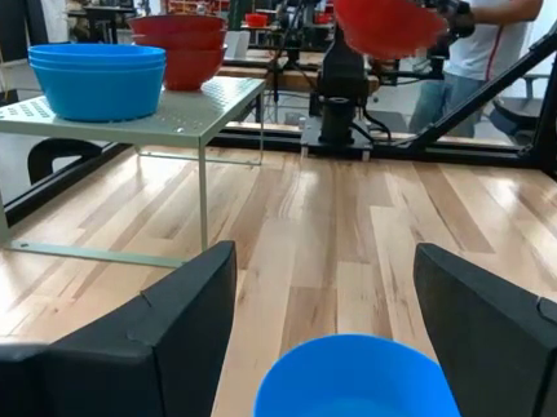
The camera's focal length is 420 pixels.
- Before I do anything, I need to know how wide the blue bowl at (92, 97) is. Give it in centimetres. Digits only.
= 4.4
